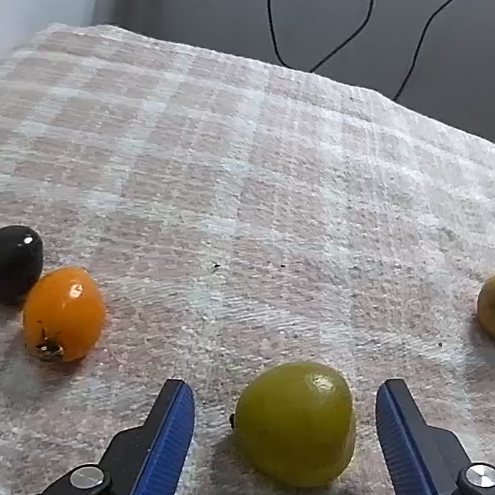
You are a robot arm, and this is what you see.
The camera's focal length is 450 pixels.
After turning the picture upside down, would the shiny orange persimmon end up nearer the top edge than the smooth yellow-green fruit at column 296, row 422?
no
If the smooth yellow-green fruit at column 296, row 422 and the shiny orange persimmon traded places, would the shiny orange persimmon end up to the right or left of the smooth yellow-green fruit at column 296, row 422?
right
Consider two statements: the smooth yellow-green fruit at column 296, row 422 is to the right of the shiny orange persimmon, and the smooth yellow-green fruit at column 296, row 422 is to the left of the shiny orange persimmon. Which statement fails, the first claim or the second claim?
the second claim
